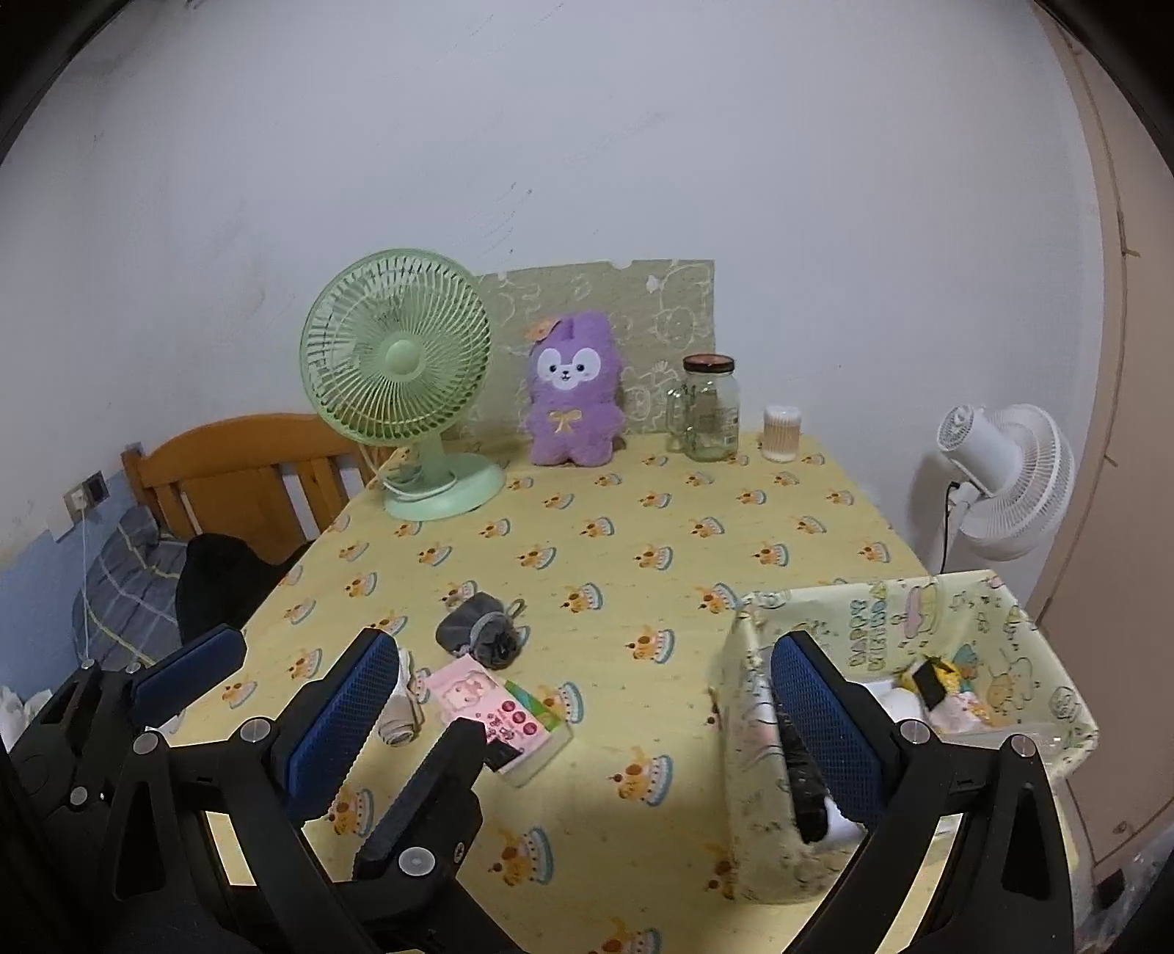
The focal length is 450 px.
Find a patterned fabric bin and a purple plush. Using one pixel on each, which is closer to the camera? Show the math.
Patterned fabric bin: pixel (963, 617), depth ~ 21.9 cm
Purple plush: pixel (572, 379), depth ~ 59.8 cm
Depths: 21.9 < 59.8
Closer: patterned fabric bin
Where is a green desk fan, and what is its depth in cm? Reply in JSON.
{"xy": [397, 336], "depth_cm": 40.0}
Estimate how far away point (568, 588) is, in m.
0.407
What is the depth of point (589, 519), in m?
0.508
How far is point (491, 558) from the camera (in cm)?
45.8
